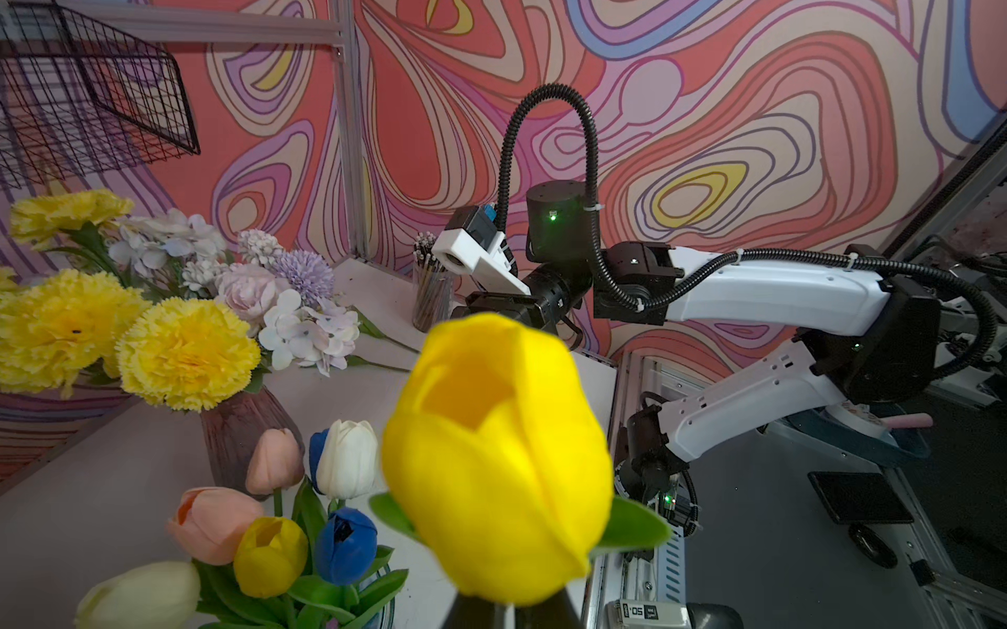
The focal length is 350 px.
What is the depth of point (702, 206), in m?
0.614
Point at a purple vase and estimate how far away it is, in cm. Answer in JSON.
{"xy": [236, 422], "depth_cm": 39.0}
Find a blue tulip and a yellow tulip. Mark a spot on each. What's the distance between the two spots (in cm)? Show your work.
Blue tulip: pixel (347, 538), depth: about 18.2 cm
Yellow tulip: pixel (270, 555), depth: about 17.7 cm
Offset in the image plane: about 3.7 cm
Depth offset = 18.2 - 17.7 = 0.5 cm
Distance = sqrt(offset in the image plane^2 + depth offset^2) = sqrt(3.7^2 + 0.5^2) = 3.7 cm
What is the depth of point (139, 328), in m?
0.219
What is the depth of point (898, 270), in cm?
31.8
